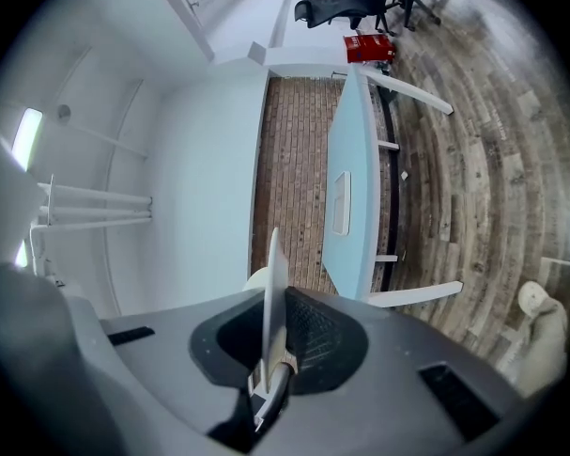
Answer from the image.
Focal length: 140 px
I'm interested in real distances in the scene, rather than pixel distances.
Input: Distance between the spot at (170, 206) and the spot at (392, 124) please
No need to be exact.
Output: ~2.8 meters
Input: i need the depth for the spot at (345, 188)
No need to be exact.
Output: ~0.7 meters
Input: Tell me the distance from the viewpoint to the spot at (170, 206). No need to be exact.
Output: ~1.4 meters
